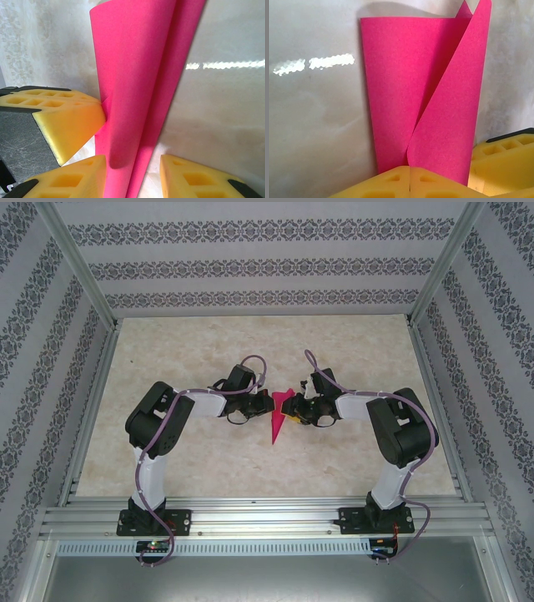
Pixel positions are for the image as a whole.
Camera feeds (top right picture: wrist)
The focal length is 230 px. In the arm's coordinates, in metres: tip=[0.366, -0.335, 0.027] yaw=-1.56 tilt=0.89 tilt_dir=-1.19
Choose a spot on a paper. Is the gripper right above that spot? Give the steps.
Paper: pixel (418, 99)
Spot straight below the gripper: (394, 170)
Offset right in the image ~ 0.005 m
Offset up in the image ~ 0.033 m
Image right, in the arm's axes = (cos(yaw), sin(yaw)) = (cos(-1.56), sin(-1.56)) = (0.011, -1.000)
Image up, in the arm's axes = (-sin(yaw), cos(yaw)) = (1.000, 0.011)
Move = offset right * image right + offset up * image up = 0.005 * (0.011, -1.000) + 0.033 * (1.000, 0.011) = (0.033, -0.005) m
Target = tip + move = (0.366, -0.335) + (0.033, -0.005) = (0.399, -0.340) m
Distance to move = sqrt(0.033**2 + (-0.005)**2) = 0.033 m
Lined up (within 0.02 m)? 0.033 >= 0.02, so no
